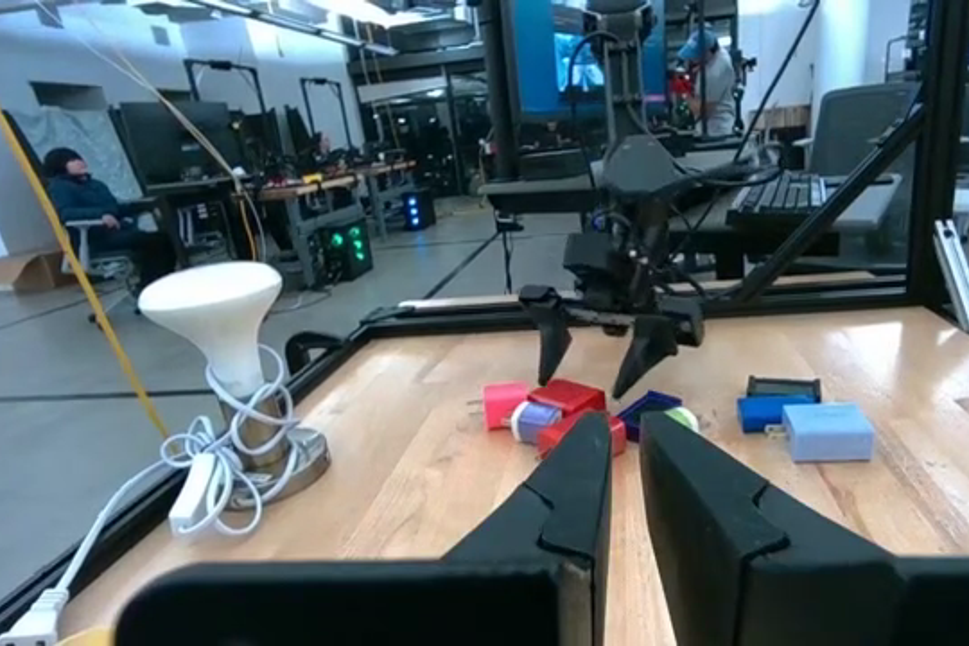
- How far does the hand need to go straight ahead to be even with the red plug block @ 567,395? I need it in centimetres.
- ~33.7 centimeters
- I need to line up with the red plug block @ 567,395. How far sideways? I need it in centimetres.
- 1.0 centimeters to the left
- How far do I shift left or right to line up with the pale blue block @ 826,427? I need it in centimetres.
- 17.7 centimeters to the right
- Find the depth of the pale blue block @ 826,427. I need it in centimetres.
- ~42.0 centimeters
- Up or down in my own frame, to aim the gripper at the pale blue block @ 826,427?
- down
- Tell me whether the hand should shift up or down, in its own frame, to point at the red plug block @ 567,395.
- down
